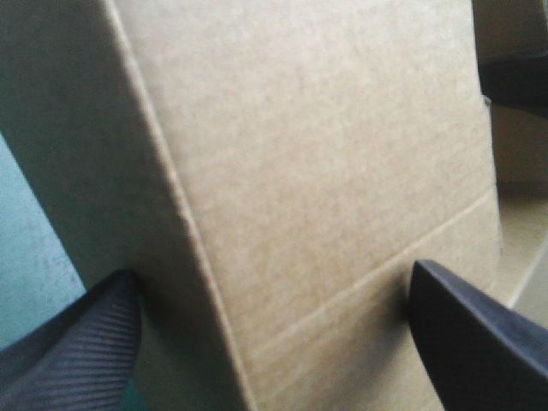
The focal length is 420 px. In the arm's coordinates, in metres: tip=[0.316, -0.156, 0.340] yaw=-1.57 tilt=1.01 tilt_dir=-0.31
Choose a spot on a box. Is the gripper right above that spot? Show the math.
Box: pixel (325, 154)
Where the gripper would land: (276, 295)
Error right in the picture ~ -0.004 m
Error up in the picture ~ 0.024 m
Picture right, in the arm's axes = (cos(yaw), sin(yaw)) = (cos(-1.57), sin(-1.57)) = (0.001, -1.000)
Picture up, in the arm's axes = (-sin(yaw), cos(yaw)) = (1.000, 0.001)
Move = error right * picture right + error up * picture up = -0.004 * (0.001, -1.000) + 0.024 * (1.000, 0.001) = (0.024, 0.004) m
New position = tip + move = (0.316, -0.156) + (0.024, 0.004) = (0.340, -0.152) m
Distance to move = sqrt(0.024**2 + 0.004**2) = 0.024 m
Lined up (within 0.02 m)? 0.024 >= 0.02, so no
